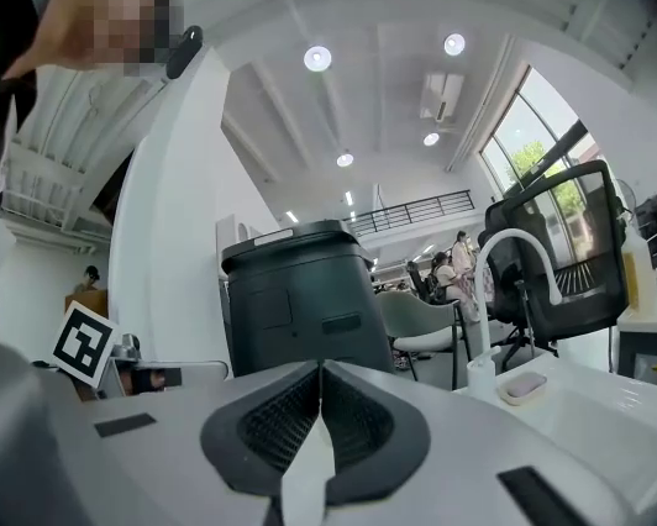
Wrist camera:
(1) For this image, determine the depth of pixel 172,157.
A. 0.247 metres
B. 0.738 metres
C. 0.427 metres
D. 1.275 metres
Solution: C.
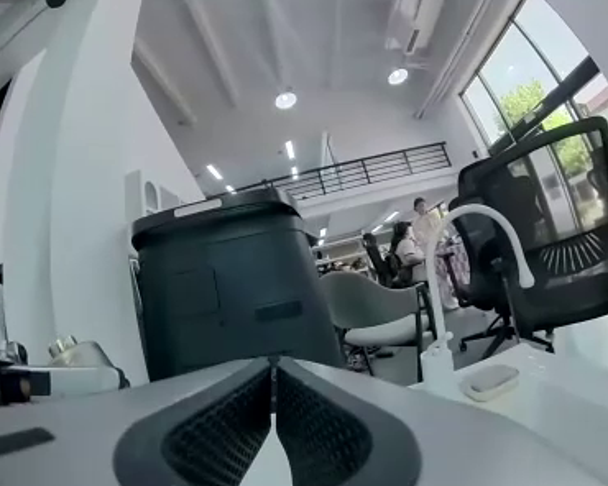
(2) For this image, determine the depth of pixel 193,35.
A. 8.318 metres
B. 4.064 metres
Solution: B.
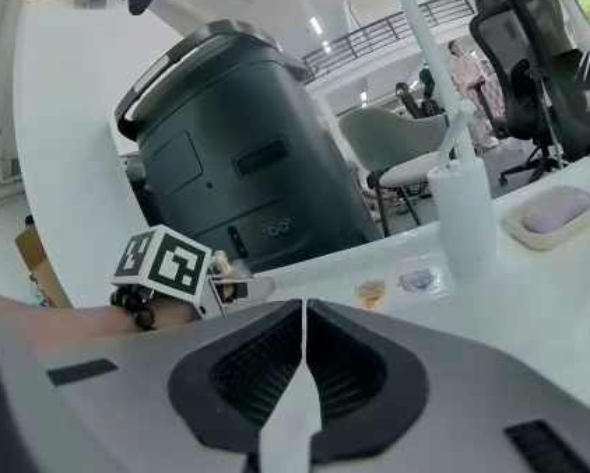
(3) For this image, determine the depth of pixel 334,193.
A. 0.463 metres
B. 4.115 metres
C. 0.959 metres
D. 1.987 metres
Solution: A.
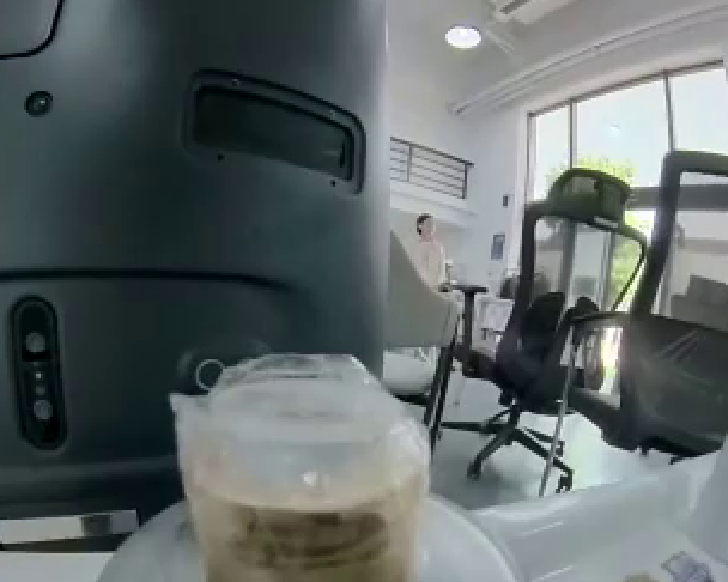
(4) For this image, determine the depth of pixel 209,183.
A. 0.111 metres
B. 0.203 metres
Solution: B.
